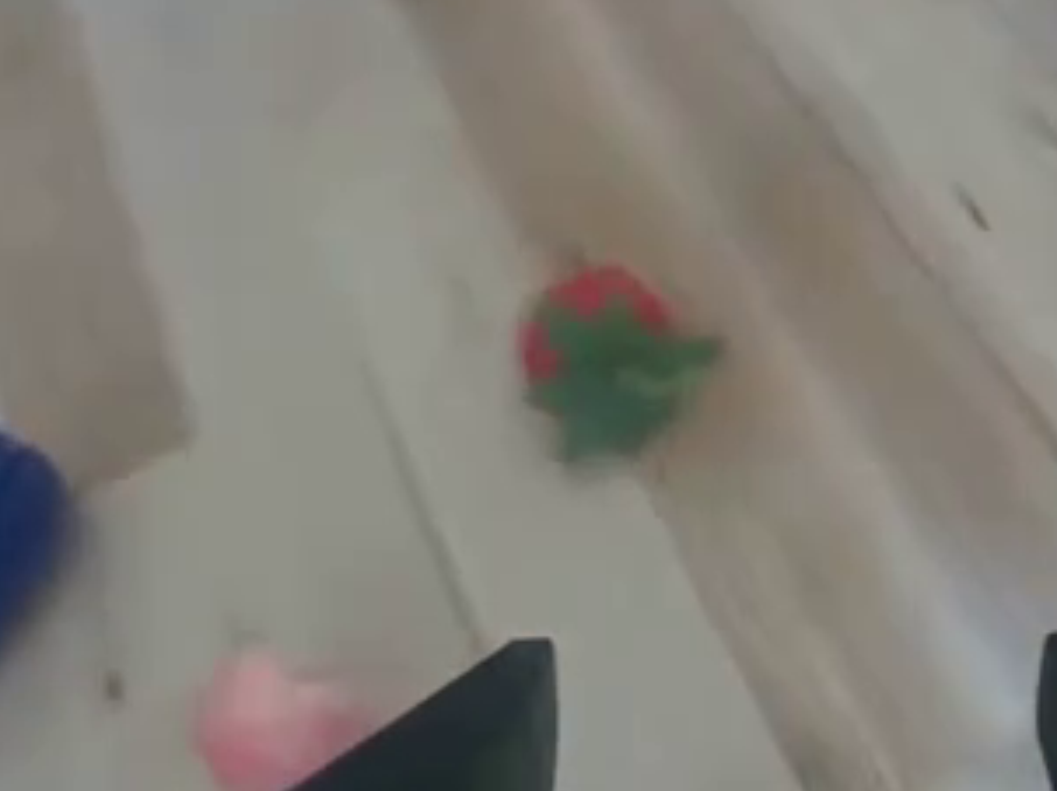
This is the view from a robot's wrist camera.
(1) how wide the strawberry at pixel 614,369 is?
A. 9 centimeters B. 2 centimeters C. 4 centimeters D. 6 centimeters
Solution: C
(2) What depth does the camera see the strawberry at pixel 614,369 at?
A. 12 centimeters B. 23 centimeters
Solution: B
